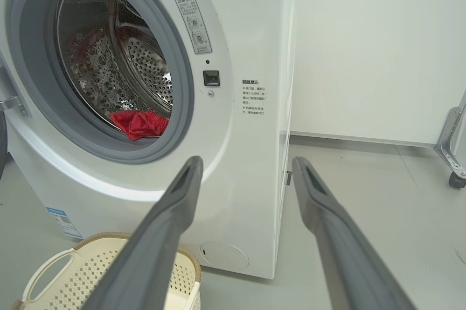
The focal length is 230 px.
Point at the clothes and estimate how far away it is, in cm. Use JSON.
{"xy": [141, 124], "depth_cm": 45.5}
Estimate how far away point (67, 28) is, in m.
0.437
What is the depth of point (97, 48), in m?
0.596
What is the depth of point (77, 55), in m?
0.499
